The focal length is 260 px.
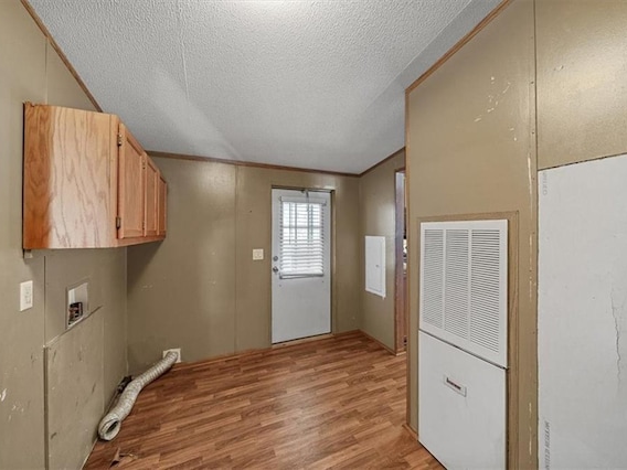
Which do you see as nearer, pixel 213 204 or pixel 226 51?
pixel 226 51

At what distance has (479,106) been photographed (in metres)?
1.27

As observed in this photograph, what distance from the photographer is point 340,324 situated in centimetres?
353

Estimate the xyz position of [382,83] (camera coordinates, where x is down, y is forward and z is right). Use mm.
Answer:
(-968, 1659, 444)

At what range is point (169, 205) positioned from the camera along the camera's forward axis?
109 inches

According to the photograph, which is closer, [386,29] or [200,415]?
[386,29]

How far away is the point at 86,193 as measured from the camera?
1.15m

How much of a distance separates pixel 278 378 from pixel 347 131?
7.89 feet

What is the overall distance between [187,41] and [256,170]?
1.82m

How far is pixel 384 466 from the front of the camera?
155 cm

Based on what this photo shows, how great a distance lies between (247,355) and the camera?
3.03m

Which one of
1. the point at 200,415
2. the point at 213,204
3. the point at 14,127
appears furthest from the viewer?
the point at 213,204

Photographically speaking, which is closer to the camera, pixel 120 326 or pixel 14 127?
pixel 14 127

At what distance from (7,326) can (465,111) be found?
85.3 inches

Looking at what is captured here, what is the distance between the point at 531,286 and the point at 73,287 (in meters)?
2.29

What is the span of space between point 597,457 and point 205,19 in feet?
7.44

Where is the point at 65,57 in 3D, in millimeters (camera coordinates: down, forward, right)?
(-914, 1400, -1273)

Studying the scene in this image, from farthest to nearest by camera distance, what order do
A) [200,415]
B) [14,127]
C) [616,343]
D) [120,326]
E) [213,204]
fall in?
[213,204], [120,326], [200,415], [14,127], [616,343]

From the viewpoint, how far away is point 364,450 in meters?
1.66

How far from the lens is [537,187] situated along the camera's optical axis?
1.04m

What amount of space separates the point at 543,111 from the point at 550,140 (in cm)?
12

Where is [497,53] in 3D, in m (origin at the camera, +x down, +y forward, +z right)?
(-0.84, 1.18, 0.85)

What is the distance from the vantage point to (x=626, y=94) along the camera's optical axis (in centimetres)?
80
